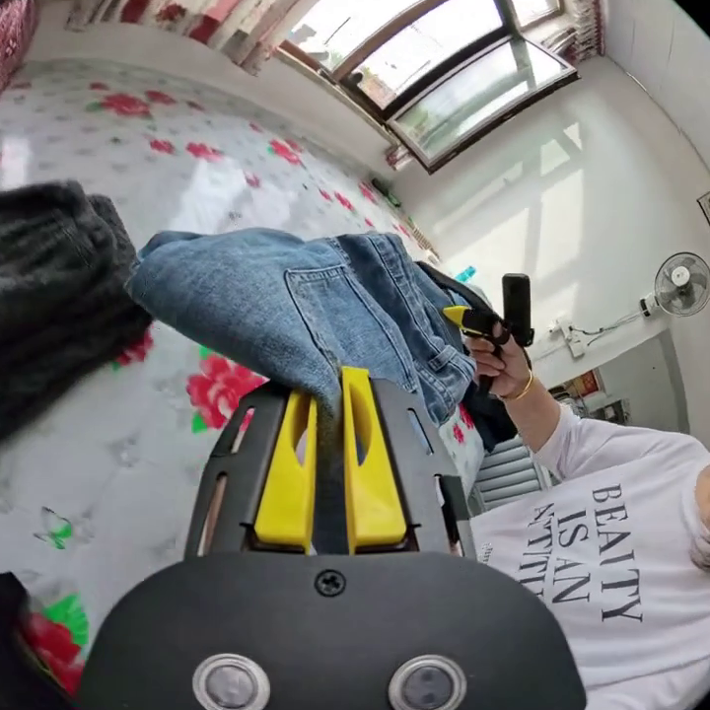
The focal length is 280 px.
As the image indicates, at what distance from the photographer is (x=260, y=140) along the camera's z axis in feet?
3.762

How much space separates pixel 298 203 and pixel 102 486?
1.151 m

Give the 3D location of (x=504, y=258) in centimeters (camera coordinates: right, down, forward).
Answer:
(134.7, -86.9, 222.5)

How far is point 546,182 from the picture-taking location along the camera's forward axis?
71.18 inches

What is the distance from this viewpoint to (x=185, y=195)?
612mm

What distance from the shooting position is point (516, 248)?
84.31 inches

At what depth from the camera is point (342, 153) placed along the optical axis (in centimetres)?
196.3

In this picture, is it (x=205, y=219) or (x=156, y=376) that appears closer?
(x=156, y=376)

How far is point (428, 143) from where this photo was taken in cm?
208.5

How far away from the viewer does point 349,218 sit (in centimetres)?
138.9

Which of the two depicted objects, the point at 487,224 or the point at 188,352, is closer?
the point at 188,352

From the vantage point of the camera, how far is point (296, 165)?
1.278m

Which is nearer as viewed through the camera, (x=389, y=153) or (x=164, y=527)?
(x=164, y=527)

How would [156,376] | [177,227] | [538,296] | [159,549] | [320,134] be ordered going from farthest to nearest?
[538,296], [320,134], [177,227], [156,376], [159,549]

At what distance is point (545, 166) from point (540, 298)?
1.193 m

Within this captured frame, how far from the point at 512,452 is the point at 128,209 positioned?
2837 mm

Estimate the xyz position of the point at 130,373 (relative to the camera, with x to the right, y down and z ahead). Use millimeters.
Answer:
(-352, 25, 347)

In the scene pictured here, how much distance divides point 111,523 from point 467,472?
1078 millimetres

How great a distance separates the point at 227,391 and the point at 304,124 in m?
2.003

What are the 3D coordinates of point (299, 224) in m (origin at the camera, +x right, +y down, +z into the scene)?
(-0.204, -0.495, 0.970)

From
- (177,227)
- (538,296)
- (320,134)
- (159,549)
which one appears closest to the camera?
(159,549)

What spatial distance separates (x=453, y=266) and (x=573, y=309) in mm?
1178

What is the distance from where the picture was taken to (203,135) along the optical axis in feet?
2.680
